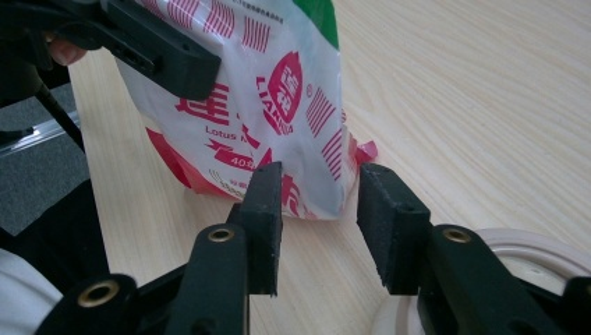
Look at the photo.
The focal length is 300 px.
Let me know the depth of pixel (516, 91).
26.7 cm
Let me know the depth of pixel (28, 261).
27.4 cm
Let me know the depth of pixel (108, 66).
32.8 cm
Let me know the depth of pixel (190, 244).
21.3 cm
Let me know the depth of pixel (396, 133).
25.2 cm
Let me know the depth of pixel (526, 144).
23.7 cm
